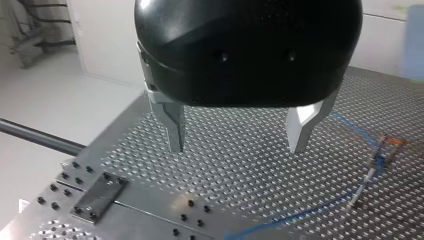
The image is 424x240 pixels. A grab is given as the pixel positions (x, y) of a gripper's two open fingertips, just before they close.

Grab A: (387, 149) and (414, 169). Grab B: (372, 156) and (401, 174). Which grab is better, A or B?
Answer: B

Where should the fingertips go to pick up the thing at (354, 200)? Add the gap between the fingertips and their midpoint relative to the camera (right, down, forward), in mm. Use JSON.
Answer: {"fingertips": [[370, 156], [387, 147]], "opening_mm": 44, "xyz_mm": [258, 36, 481]}

